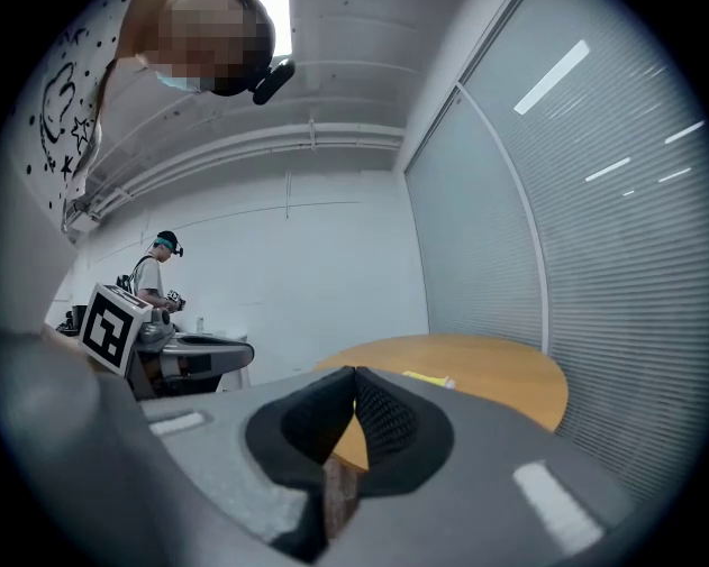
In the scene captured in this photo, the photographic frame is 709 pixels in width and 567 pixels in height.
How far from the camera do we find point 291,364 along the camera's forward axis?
1671 millimetres

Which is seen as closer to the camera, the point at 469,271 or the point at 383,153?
the point at 469,271

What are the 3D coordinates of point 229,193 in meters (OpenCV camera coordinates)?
(-1.688, -1.212, 1.827)

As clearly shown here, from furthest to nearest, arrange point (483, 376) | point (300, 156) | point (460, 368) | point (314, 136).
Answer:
point (300, 156), point (314, 136), point (460, 368), point (483, 376)

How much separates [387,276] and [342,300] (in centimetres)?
55.6

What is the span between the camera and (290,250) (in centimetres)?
180.7

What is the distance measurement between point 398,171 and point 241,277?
231.9 cm

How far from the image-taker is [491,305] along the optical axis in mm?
856

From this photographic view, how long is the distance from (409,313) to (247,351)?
1.79 metres

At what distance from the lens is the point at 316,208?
1.90 m

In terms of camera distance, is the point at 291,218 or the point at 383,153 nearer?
the point at 291,218

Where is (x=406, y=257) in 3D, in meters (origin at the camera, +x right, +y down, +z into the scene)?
(0.595, -0.298, 1.884)

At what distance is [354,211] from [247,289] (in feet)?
5.01

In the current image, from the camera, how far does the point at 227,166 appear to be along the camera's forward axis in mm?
1880

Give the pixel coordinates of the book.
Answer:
(428,381)

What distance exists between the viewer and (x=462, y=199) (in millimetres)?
998

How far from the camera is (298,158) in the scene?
1.99 m

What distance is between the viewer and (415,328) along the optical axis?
1.75 m
